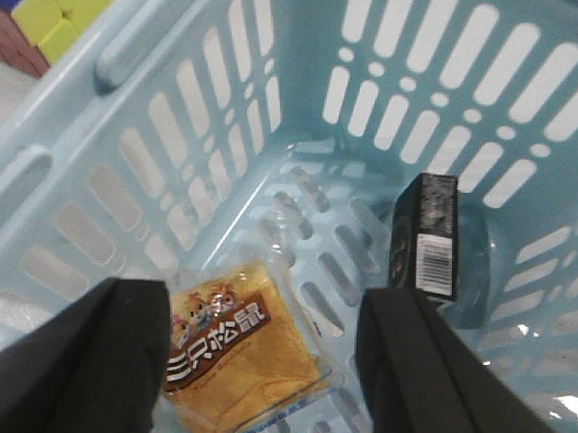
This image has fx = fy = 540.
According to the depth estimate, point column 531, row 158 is 29 cm from the camera.
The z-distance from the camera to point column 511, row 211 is 33 cm.
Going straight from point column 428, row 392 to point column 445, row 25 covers 21 cm.
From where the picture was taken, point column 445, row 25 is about 25 cm away.
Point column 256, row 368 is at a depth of 28 cm.
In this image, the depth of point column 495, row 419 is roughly 8 cm.
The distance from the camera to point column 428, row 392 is 8 cm.
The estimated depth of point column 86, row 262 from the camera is 23 cm.
